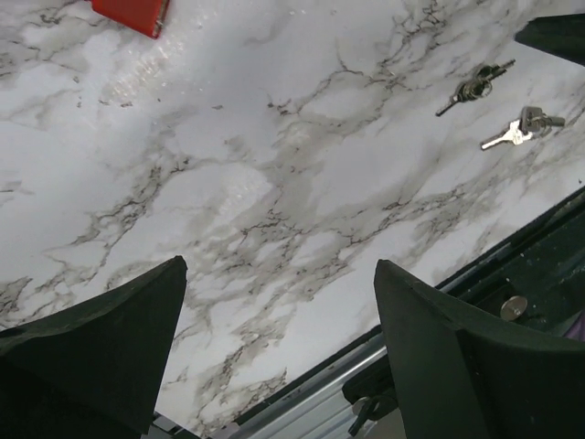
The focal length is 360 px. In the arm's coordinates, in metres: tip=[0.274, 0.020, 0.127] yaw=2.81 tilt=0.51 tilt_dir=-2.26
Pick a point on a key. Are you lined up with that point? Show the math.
Key: at (513, 134)
Going straight down, the gripper lands at: (255, 187)
Error right in the picture ≈ 0.201 m
Error up in the picture ≈ 0.029 m
Picture right, in the arm's axes = (cos(yaw), sin(yaw)) = (cos(2.81), sin(2.81)) = (-0.946, 0.326)
Picture up, in the arm's axes = (-sin(yaw), cos(yaw)) = (-0.326, -0.946)
Move = error right * picture right + error up * picture up = 0.201 * (-0.946, 0.326) + 0.029 * (-0.326, -0.946) = (-0.200, 0.038) m
New position = tip + move = (0.274, 0.020) + (-0.200, 0.038) = (0.074, 0.058) m
Length of the move = sqrt((-0.200)^2 + 0.038^2) = 0.204 m
Lined up (within 0.02 m)? 0.204 >= 0.02, so no
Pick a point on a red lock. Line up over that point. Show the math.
Red lock: at (143, 16)
Going straight down, the gripper lands at: (255, 187)
Error right in the picture ≈ -0.054 m
Error up in the picture ≈ 0.102 m
Picture right, in the arm's axes = (cos(yaw), sin(yaw)) = (cos(2.81), sin(2.81)) = (-0.946, 0.326)
Picture up, in the arm's axes = (-sin(yaw), cos(yaw)) = (-0.326, -0.946)
Move = error right * picture right + error up * picture up = -0.054 * (-0.946, 0.326) + 0.102 * (-0.326, -0.946) = (0.018, -0.114) m
New position = tip + move = (0.274, 0.020) + (0.018, -0.114) = (0.292, -0.094) m
Length of the move = sqrt(0.018^2 + (-0.114)^2) = 0.115 m
Lined up before the move (within 0.02 m)? 0.115 >= 0.02, so no
